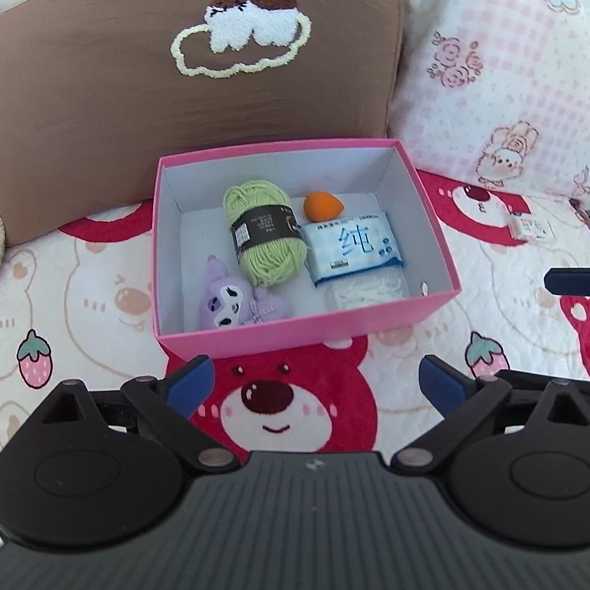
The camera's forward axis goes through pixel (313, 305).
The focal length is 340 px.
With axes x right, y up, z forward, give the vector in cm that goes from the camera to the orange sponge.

(1.3, 9.4, 42.3)

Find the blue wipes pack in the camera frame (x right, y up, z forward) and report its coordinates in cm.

(4.9, 4.0, 41.5)

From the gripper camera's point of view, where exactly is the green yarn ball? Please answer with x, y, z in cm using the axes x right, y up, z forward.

(-5.1, 4.5, 35.2)

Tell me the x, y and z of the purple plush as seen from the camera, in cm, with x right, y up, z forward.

(-7.9, -2.8, 34.9)

